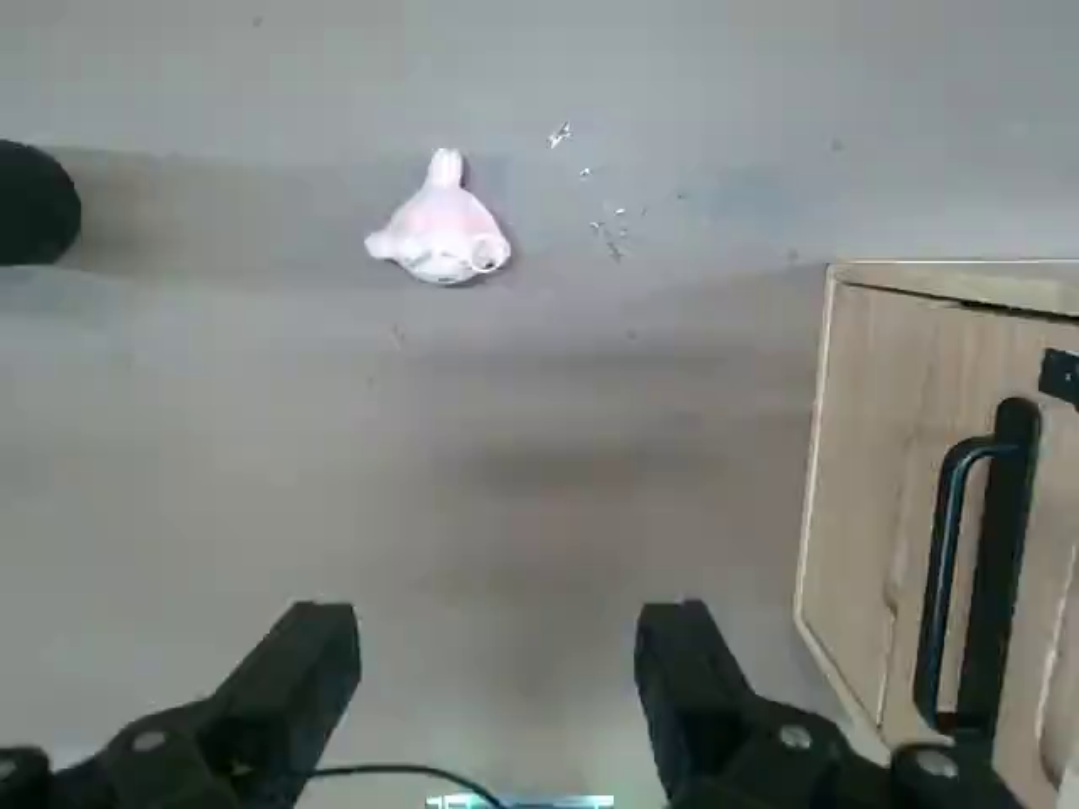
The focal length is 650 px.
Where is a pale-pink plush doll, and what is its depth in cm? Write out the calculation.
Location: (444, 236)
Edges: (409, 199), (497, 269)
Apparent span = sqrt((497 - 409)**2 + (269 - 199)**2) = 112 px
Physical span ~ 8.3 cm
Distance = focal length * physical span / apparent span = 650 * 8.3 / 112 = 48.2 cm
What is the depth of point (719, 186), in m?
0.528
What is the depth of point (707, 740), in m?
0.098
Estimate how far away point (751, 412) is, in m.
0.577
